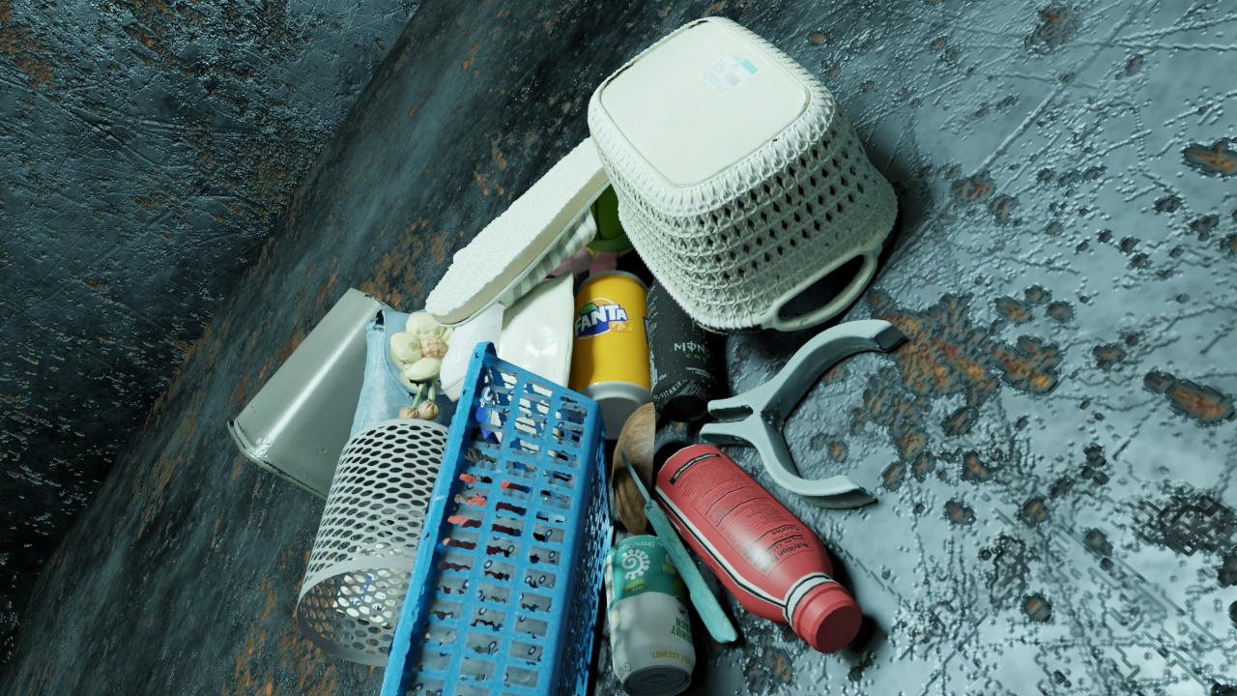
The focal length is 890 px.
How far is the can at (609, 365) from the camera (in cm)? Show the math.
Edge pixels: (610, 270), (609, 439)
Physical size across the view ~ 14.8 cm
Apparent size = sqrt((610 - 609)**2 + (439 - 270)**2) = 169 px
Depth = focal length * physical size / apparent size = 890 * 14.8 / 169 = 77.9 cm
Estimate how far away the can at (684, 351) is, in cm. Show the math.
Edge pixels: (660, 284), (664, 417)
Physical size across the view ~ 10.9 cm
Apparent size = sqrt((664 - 660)**2 + (417 - 284)**2) = 133 px
Depth = focal length * physical size / apparent size = 890 * 10.9 / 133 = 72.9 cm
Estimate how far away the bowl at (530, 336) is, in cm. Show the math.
Edge pixels: (565, 272), (565, 386)
Physical size across the view ~ 10.2 cm
Apparent size = 386 - 272 = 114 px
Depth = focal length * physical size / apparent size = 890 * 10.2 / 114 = 79.6 cm
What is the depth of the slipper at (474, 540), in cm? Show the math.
Edge pixels: (512, 482), (440, 621)
Physical size across the view ~ 12.6 cm
Apparent size = sqrt((512 - 440)**2 + (621 - 482)**2) = 157 px
Depth = focal length * physical size / apparent size = 890 * 12.6 / 157 = 71.4 cm
